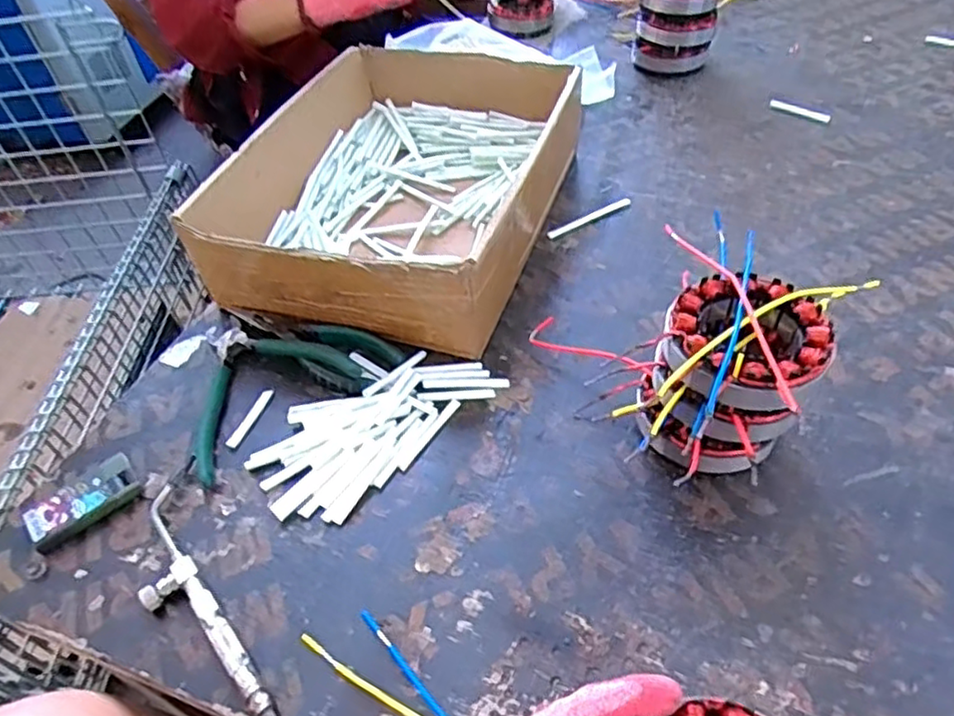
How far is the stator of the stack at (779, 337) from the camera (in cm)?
36.5
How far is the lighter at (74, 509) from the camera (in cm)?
42.9
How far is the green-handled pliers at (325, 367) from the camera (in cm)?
48.6
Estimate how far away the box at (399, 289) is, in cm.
59.1
